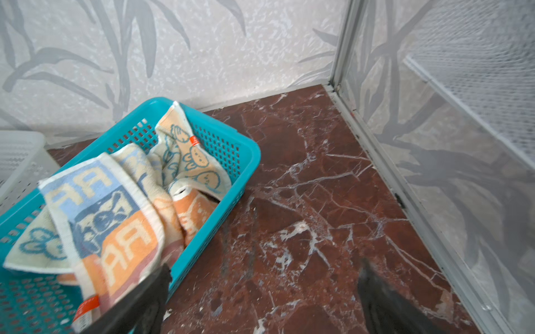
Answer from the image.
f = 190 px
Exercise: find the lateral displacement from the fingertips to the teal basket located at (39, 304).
It comes to 0.299 m to the left.

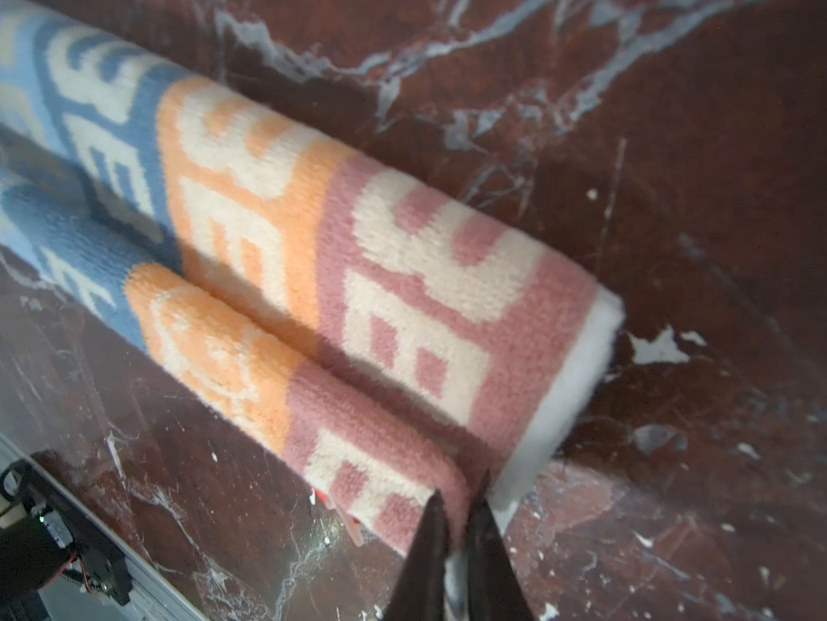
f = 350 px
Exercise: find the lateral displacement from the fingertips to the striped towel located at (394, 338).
It comes to 0.013 m to the left.

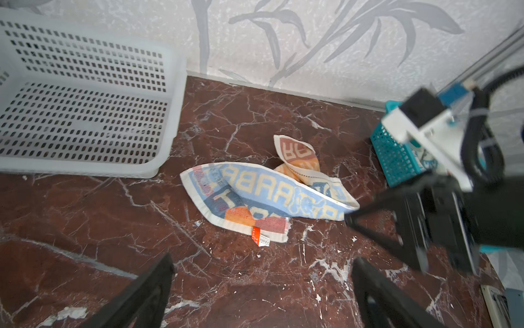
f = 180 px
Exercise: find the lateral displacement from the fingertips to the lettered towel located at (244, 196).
It comes to 0.027 m to the left.

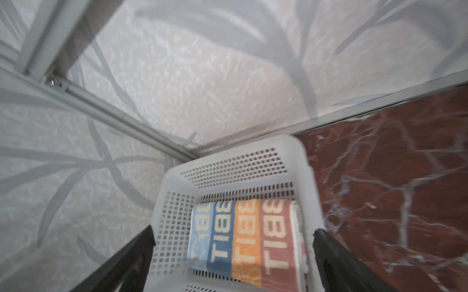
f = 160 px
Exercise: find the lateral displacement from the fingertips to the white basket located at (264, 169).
It comes to 0.069 m to the right.

